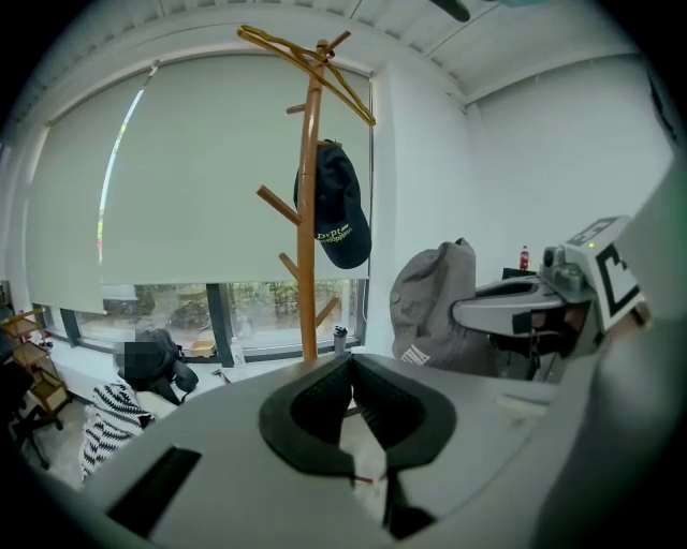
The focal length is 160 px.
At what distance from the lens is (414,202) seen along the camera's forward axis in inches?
31.26

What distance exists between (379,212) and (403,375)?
37.80 inches

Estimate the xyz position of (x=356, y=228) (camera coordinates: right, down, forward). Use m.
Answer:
(0.024, -0.098, 0.341)

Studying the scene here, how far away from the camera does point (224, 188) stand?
2.096 feet

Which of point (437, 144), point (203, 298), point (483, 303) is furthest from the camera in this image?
point (203, 298)

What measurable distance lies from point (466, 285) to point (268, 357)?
1.147 metres

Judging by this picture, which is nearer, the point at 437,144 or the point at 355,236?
the point at 355,236

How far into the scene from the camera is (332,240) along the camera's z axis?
1.139ft

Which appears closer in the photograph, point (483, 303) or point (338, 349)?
point (483, 303)

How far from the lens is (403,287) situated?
0.211 m

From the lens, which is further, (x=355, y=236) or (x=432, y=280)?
(x=355, y=236)

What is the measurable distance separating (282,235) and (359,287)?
59.7cm

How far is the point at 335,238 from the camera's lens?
34.4 centimetres

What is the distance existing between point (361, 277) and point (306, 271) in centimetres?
73.0

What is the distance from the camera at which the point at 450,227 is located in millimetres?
797

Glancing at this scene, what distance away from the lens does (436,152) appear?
0.732 meters

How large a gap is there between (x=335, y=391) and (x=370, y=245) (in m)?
0.346

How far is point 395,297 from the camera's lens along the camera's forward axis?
211 millimetres

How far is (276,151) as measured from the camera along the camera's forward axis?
70.1 centimetres

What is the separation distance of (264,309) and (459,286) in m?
1.152

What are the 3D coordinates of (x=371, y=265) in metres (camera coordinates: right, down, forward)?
(0.165, -0.055, 1.015)

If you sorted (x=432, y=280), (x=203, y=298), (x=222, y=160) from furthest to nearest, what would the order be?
(x=203, y=298) > (x=222, y=160) > (x=432, y=280)

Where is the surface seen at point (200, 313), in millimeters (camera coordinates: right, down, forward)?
(-990, 270, 868)
